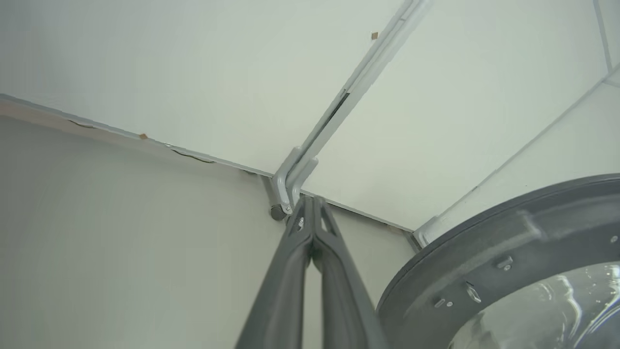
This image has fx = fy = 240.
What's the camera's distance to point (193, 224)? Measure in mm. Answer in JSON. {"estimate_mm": 669}
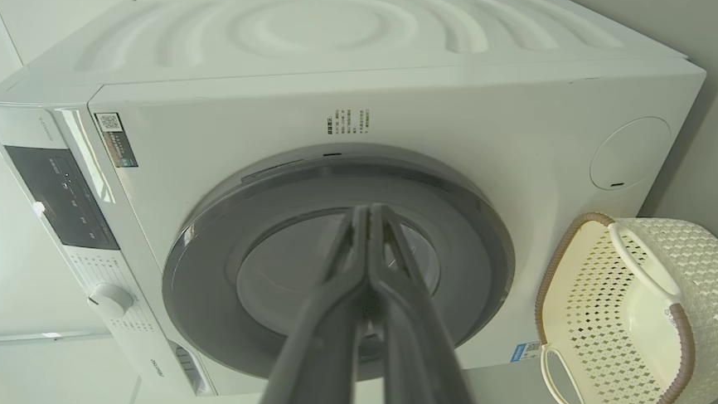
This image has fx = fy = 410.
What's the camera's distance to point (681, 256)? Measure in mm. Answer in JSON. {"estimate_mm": 445}
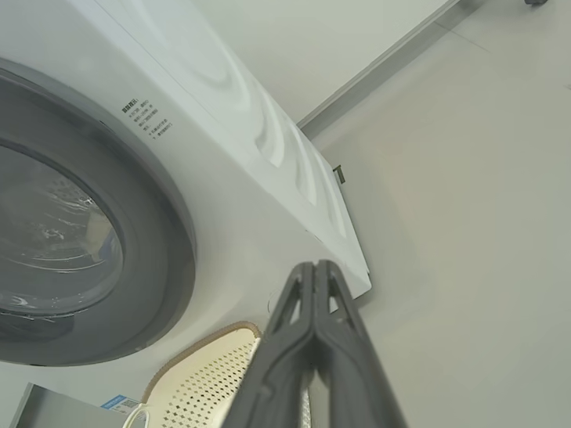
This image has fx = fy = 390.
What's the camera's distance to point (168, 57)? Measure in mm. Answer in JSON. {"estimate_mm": 471}
